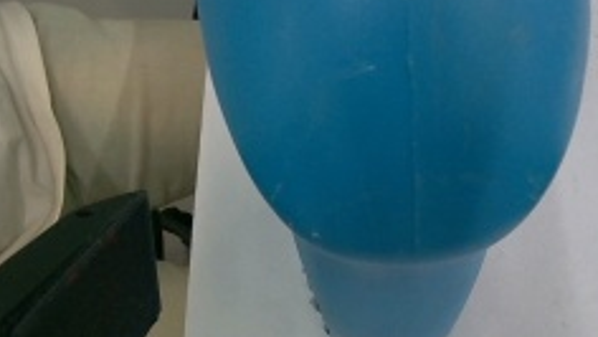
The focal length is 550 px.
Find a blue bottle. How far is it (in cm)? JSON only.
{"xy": [391, 79], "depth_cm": 6.0}
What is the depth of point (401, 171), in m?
0.064
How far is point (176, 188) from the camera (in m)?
0.431
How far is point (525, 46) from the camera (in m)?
0.062
